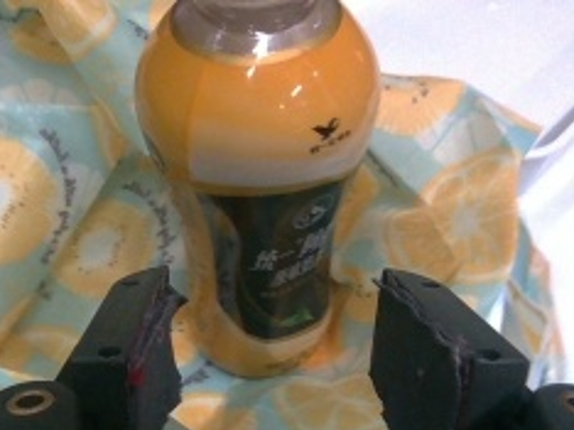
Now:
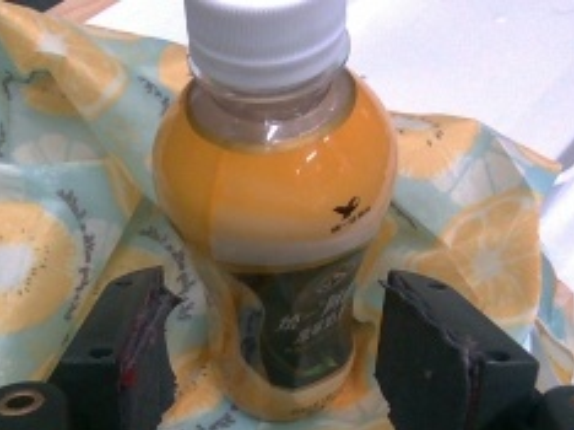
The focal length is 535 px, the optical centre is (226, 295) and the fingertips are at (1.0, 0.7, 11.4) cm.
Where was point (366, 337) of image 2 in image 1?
[344, 299]
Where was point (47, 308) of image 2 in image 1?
[24, 248]
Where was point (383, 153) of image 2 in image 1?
[367, 79]
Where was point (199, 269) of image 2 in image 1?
[177, 198]
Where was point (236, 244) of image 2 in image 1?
[214, 163]
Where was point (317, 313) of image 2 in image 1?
[294, 253]
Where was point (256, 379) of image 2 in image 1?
[231, 327]
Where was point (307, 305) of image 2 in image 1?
[285, 242]
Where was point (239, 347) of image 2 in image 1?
[215, 291]
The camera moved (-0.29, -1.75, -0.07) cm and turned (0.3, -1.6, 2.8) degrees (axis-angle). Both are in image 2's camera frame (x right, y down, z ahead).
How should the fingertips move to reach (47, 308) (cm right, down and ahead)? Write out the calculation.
Match in image 1: (24, 248)
Lens distortion: small
Corrected for the turn = (24, 248) rotated by (-0.3, 1.6, -2.8) degrees = (39, 261)
Shift in y = 261 − 308 = -47 px
Pixels from centre = 261 − 295 = -34 px
Depth = (focal length × move down − pixels from centre × move ahead) ÷ shift = (535 × (-1.75) − (-34) × (-0.07)) ÷ (-47) = (-936.25 − 2.38) ÷ (-47) = -938.63 ÷ (-47) = 20.0 cm
Right of the camera = (x − centre x) × depth ÷ focal length = (47 − 226) × 20.0 ÷ 535 = -6.7 cm
Down from the camera = (y − centre y) × depth ÷ focal length = (308 − 295) × 20.0 ÷ 535 = 0.5 cm
Offset = (right, down, depth) − fingertips = (-6.7, 0.5, 20.0) − (1.0, 0.7, 11.4) = (-7.7, -0.2, 8.6) cm
Would closing now pinch that exact spot? no
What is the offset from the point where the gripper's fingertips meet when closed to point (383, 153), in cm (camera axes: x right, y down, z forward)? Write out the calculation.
Match in image 1: (367, 79)
Lens distortion: small
Corrected for the turn = (367, 79) rotated by (-0.3, 1.6, -2.8) degrees = (372, 74)
Shift in y = 74 − 153 = -79 px
Pixels from centre = 74 − 295 = -221 px
Depth = (focal length × move down − pixels from centre × move ahead) ÷ shift = (535 × (-1.75) − (-221) × (-0.07)) ÷ (-79) = (-936.25 − 15.47) ÷ (-79) = -951.72 ÷ (-79) = 12.0 cm
Right of the camera = (x − centre x) × depth ÷ focal length = (383 − 226) × 12.0 ÷ 535 = 3.5 cm
Down from the camera = (y − centre y) × depth ÷ focal length = (153 − 295) × 12.0 ÷ 535 = -3.2 cm
Offset = (right, down, depth) − fingertips = (3.5, -3.2, 12.0) − (1.0, 0.7, 11.4) = (2.5, -3.9, 0.6) cm
Would closing now pinch that exact spot? no
